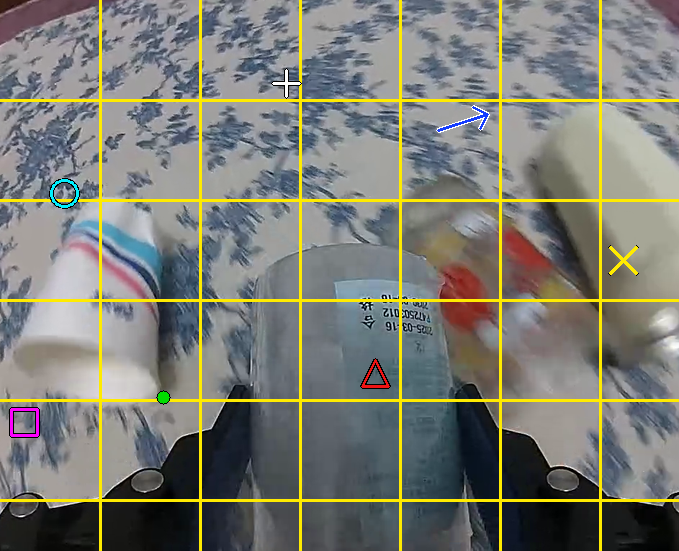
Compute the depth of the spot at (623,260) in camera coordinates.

171mm

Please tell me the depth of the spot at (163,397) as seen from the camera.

201mm

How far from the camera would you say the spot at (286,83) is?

322mm

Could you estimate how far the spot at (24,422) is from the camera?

189mm

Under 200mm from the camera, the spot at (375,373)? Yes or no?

yes

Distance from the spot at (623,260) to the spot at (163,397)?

228mm

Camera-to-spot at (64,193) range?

270mm

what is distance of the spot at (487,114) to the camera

303mm

